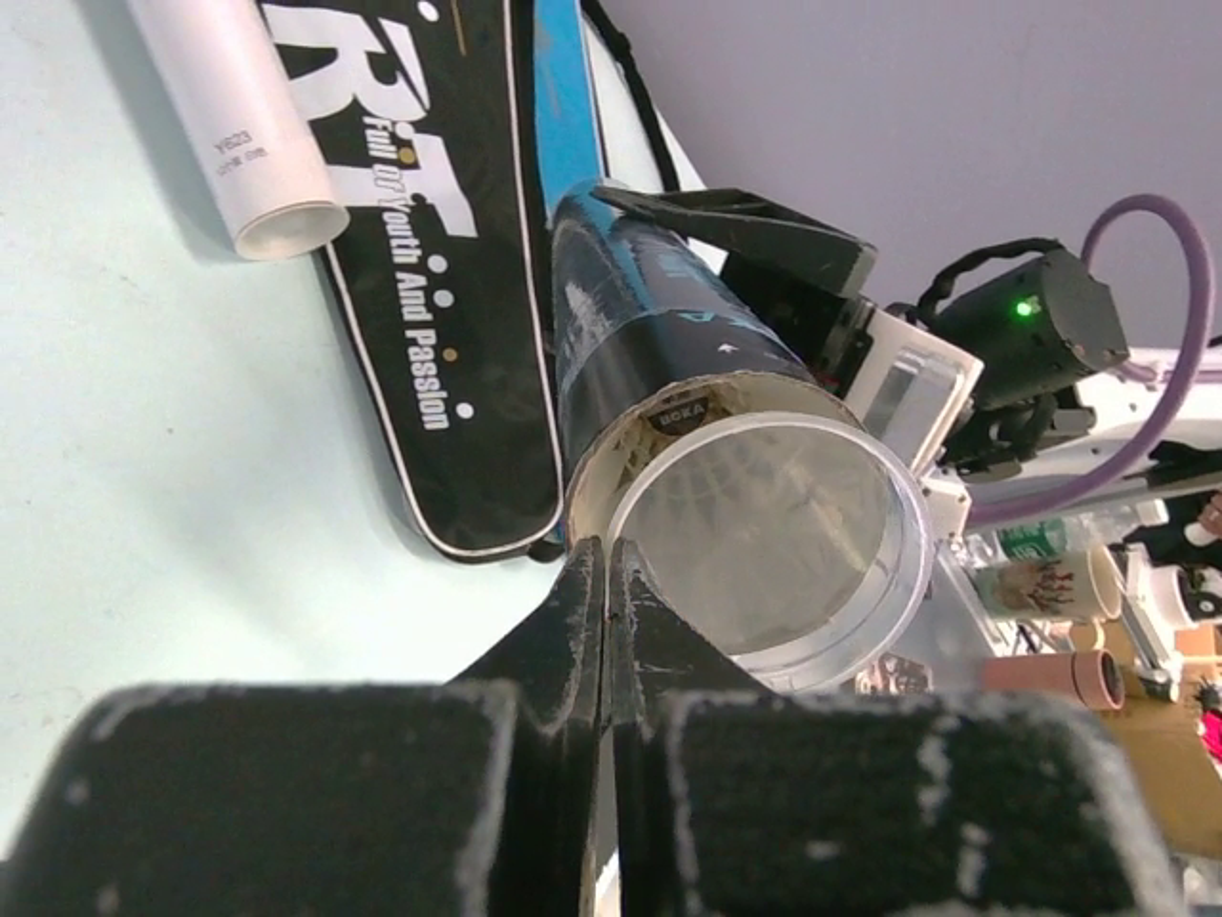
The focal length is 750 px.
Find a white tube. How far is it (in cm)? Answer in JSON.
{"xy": [210, 46], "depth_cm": 40.5}
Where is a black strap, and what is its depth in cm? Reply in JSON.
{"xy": [617, 42], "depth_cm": 73.2}
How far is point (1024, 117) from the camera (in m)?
0.668
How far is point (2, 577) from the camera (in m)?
0.330
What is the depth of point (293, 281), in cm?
45.8
